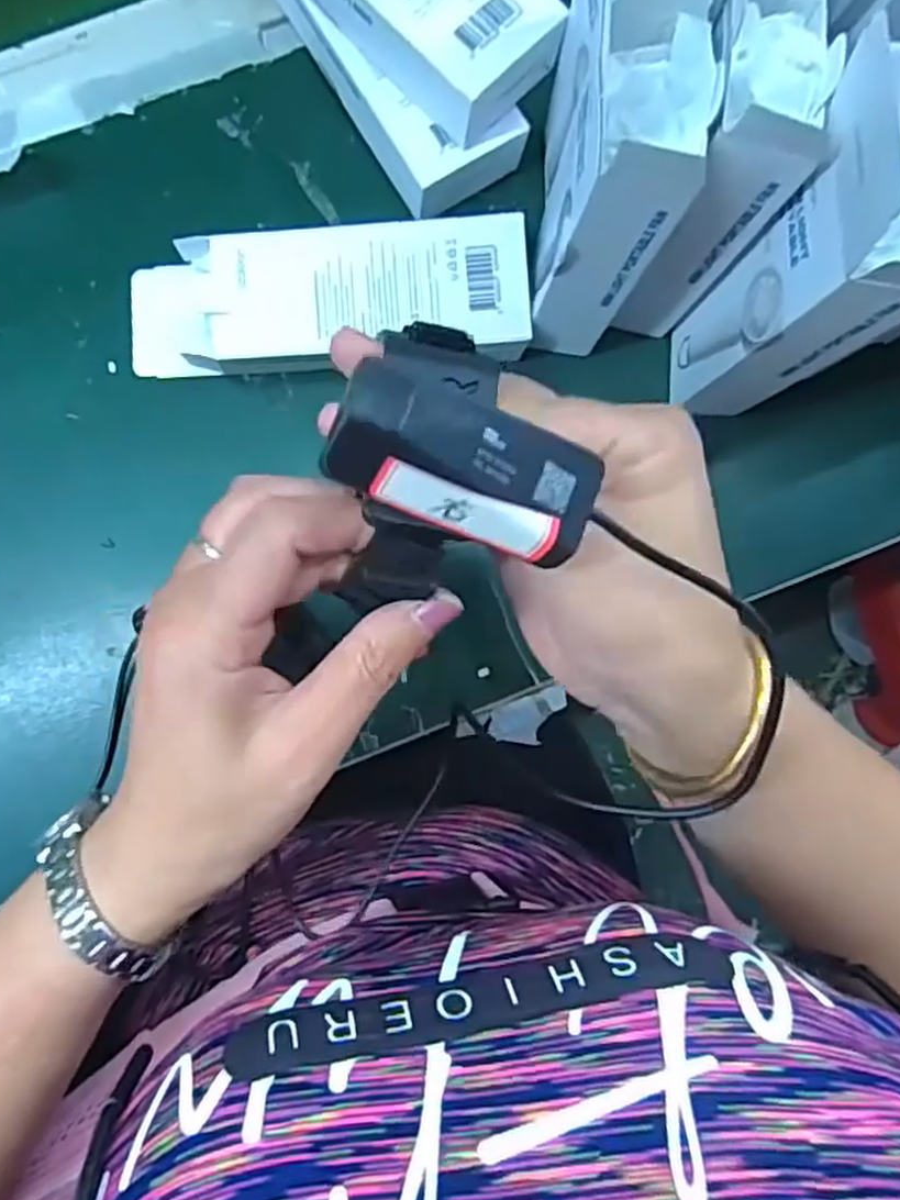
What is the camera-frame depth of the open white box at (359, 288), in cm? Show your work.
Opposite edges: (131, 305), (529, 285)
True span parallel to the image plane ≈ 20.9 cm
Span in pixels = √((529 - 131)² + (305 - 285)²) = 399 px
Focal length ≈ 790 px
Distance = focal length · true span / span in pixels = 790 · 20.9 / 399 = 41.4 cm
